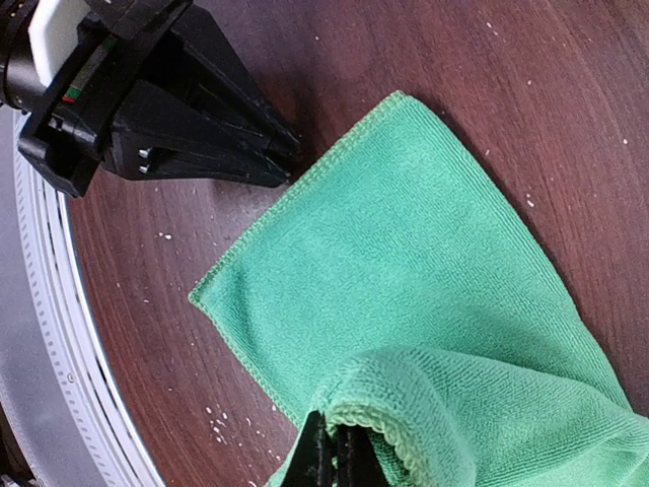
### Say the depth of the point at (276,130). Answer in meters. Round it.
0.14m

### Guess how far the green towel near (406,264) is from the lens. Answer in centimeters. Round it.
14cm

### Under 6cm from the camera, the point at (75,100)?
no

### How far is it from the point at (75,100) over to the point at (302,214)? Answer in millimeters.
107mm

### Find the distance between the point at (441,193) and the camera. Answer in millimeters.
137mm

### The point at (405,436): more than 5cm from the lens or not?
yes

